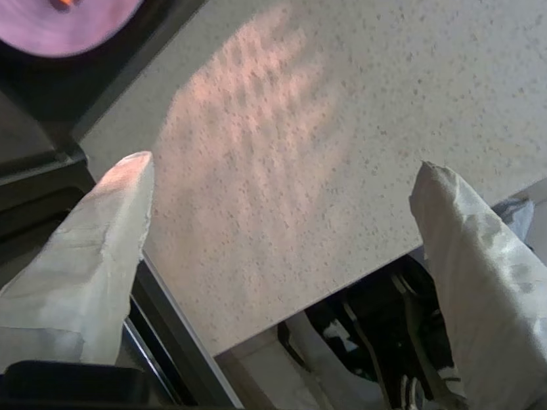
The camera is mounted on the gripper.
Query: What distance is the spot at (490, 116) from the camera at, in centimetres?
Result: 30.0 cm
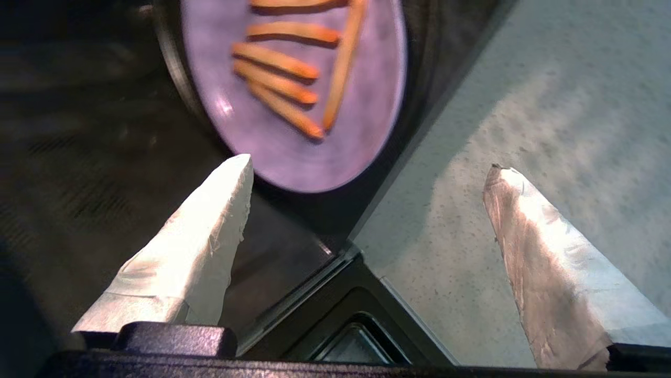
Query: What distance is the spot at (111, 34) from the camera at, in centimetres?
Result: 36.3 cm
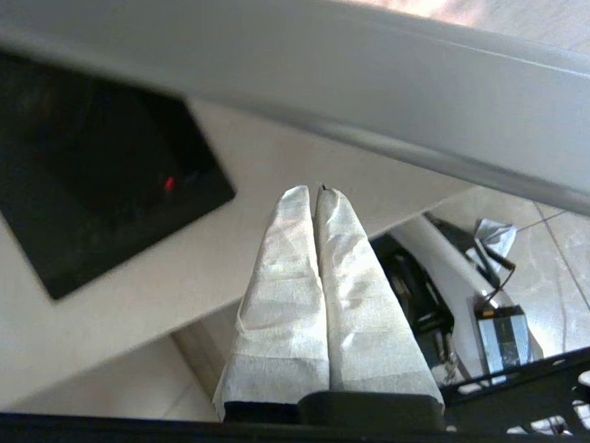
Query: What distance is the spot at (0, 253) from the camera at, in centimetres?
Result: 49.0 cm
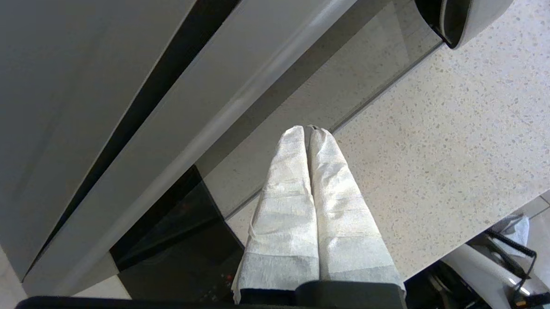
Query: What distance is the spot at (516, 284) from the camera at, in centimetres?
Result: 78.3 cm
